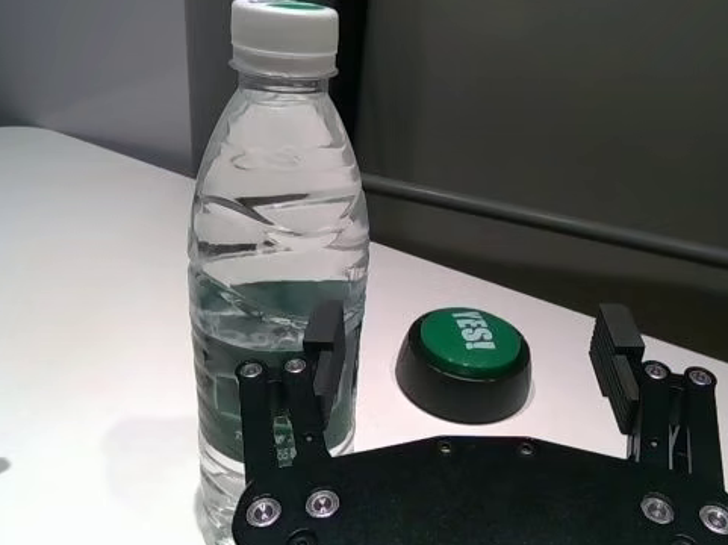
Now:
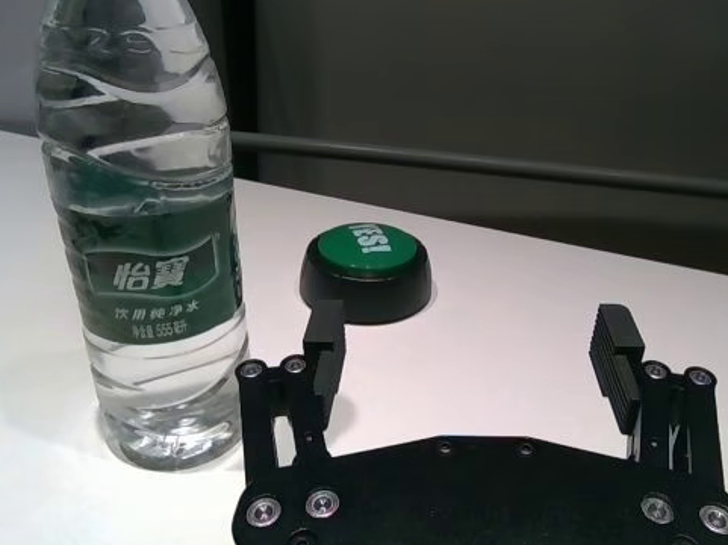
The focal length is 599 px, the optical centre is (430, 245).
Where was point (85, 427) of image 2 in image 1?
[184, 511]
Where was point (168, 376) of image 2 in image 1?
hidden
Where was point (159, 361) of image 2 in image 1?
hidden
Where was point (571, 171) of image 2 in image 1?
[673, 250]
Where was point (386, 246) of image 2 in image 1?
[490, 342]
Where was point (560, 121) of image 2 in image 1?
[665, 192]
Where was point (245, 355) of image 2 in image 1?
hidden
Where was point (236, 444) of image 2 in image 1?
out of view
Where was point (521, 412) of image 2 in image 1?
out of view
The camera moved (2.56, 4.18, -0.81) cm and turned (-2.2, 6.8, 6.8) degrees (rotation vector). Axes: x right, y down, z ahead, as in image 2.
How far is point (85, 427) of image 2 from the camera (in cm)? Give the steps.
In image 1: (184, 511)
Lens distortion: small
With the camera's turn undone = (184, 511) rotated by (2.2, -6.8, -6.8) degrees = (136, 530)
Shift in y = 530 − 427 = 103 px
Pixels from centre = 530 − 245 = 285 px
Depth = (focal length × move down − pixels from centre × move ahead) ÷ shift = (599 × 4.18 − 285 × (-0.81)) ÷ 103 = (2503.82 − (-230.85)) ÷ 103 = 2734.67 ÷ 103 = 26.6 cm
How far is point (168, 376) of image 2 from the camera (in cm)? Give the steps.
In image 1: hidden, so can't triangulate
Depth by eye ≈ 22.3 cm
